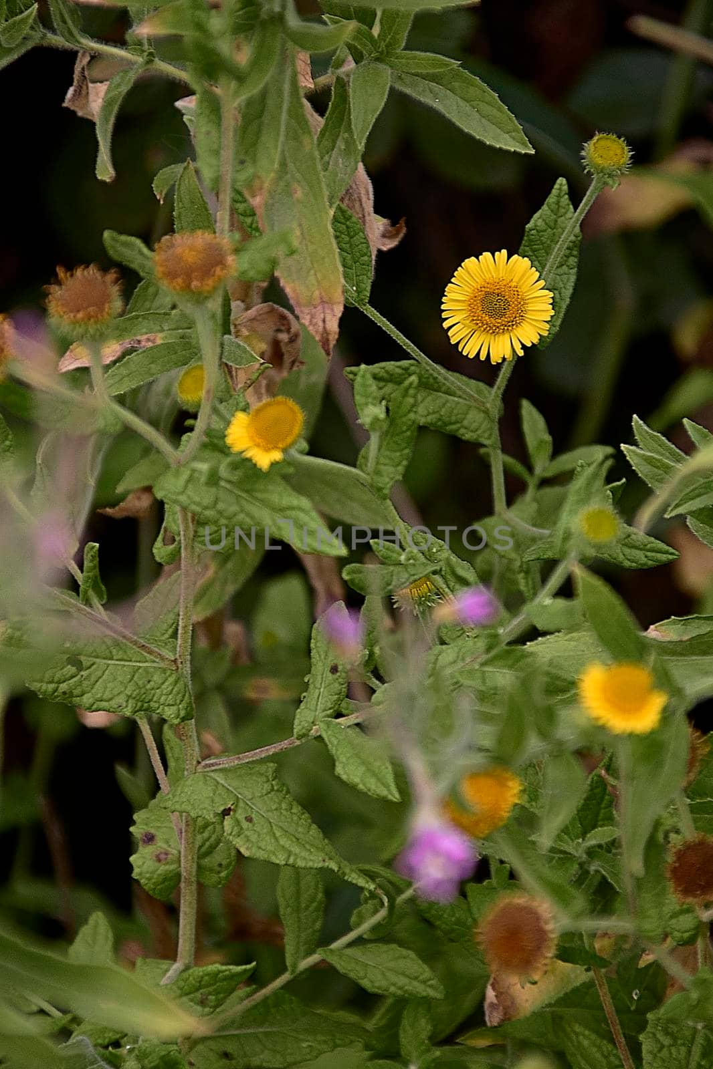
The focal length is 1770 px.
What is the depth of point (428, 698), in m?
0.32
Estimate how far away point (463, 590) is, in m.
0.35
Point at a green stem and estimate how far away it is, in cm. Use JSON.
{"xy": [306, 965], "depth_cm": 37.4}
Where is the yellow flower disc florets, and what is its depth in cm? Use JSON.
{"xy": [495, 306], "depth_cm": 36.9}
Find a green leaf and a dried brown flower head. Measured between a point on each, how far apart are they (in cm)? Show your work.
Green leaf: pixel (258, 818), depth: about 34.1 cm
Dried brown flower head: pixel (517, 937), depth: about 31.8 cm
Difference across the image: about 5.1 cm
Depth difference = 34.1 - 31.8 = 2.3 cm
Total distance = sqrt(difference across the image^2 + depth difference^2) = sqrt(5.1^2 + 2.3^2) = 5.6 cm
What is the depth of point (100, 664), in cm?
34.1
